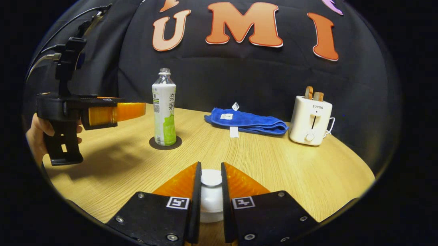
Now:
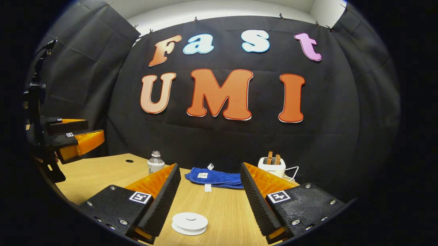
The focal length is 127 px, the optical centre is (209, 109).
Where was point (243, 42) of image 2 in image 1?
out of view
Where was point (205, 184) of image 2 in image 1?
[230, 127]
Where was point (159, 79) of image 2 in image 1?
[172, 18]
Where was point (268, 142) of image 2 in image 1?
[304, 78]
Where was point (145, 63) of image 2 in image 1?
[155, 11]
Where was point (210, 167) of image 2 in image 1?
[234, 107]
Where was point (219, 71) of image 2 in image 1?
[240, 4]
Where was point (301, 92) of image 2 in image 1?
[332, 32]
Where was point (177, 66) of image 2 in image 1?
[191, 5]
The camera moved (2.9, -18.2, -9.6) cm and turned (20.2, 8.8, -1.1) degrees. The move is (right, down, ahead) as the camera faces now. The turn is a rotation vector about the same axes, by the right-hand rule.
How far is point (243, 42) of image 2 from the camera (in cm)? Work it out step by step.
In image 1: out of view, so can't triangulate
Depth: about 76.7 cm
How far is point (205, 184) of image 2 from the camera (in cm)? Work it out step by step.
In image 1: (230, 127)
Lens distortion: too large to triangulate
Depth: about 53.7 cm
